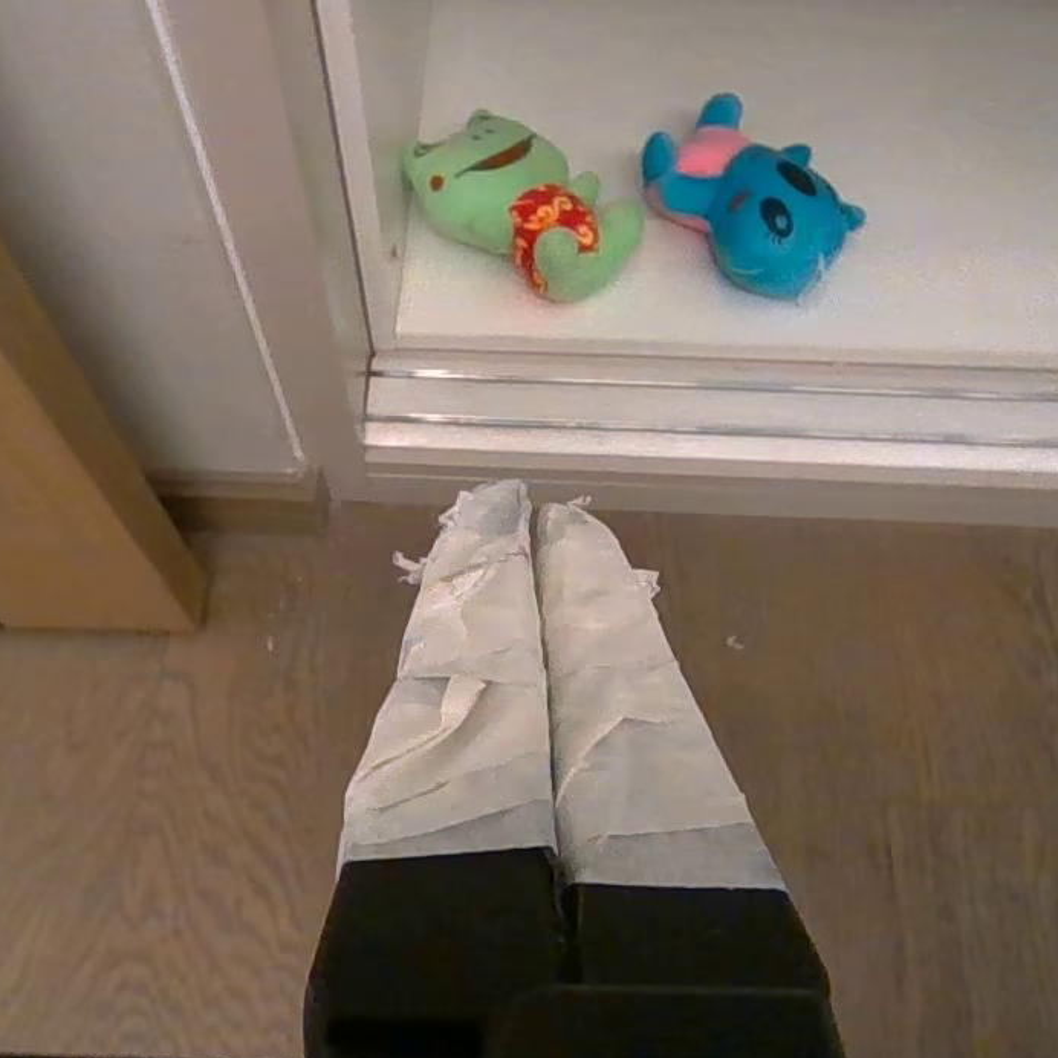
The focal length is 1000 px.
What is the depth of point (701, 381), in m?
0.776
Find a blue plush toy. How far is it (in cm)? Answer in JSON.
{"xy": [736, 188], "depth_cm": 73.6}
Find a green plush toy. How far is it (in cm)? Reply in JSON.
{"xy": [505, 201], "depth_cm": 75.7}
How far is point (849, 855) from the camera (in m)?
0.686
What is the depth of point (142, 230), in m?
0.537
